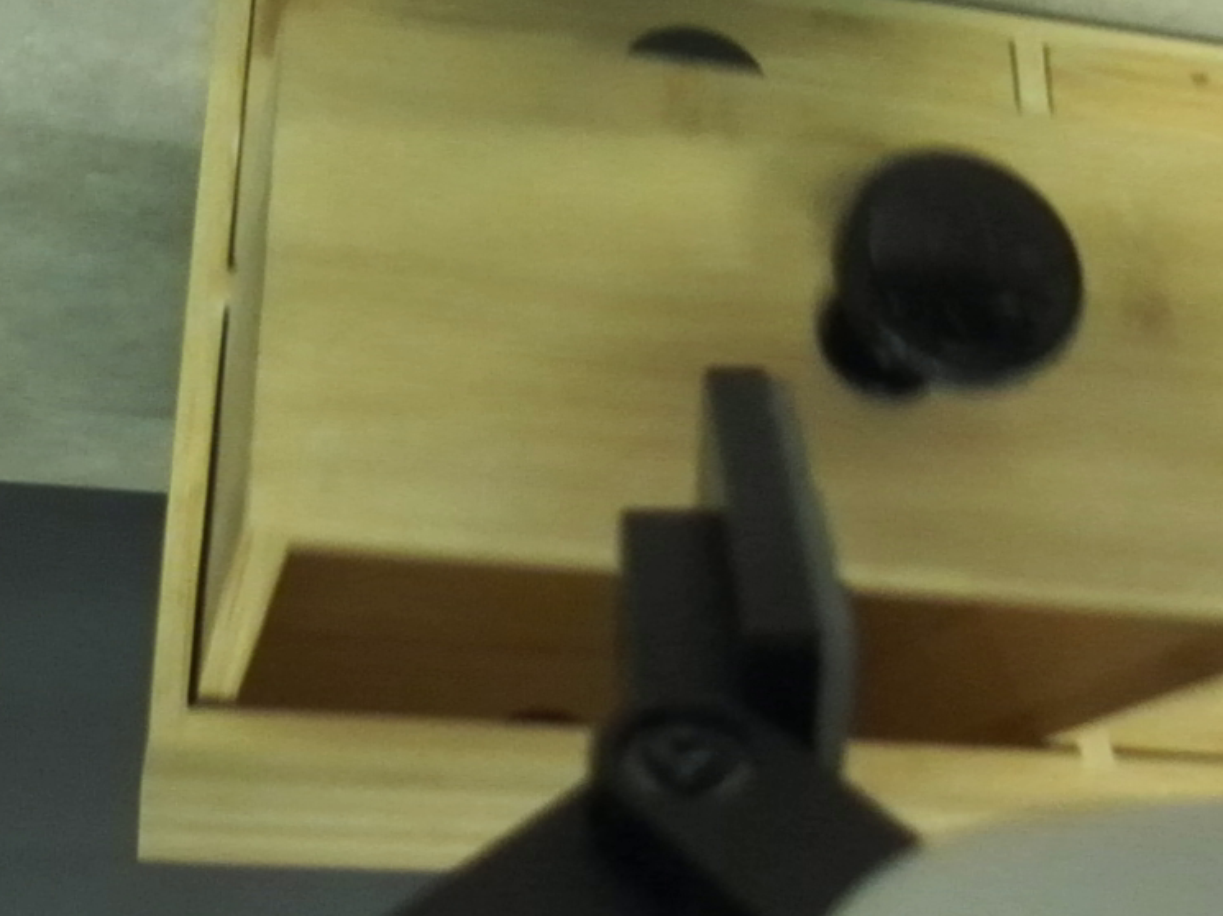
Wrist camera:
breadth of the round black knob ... 3 cm
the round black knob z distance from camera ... 21 cm
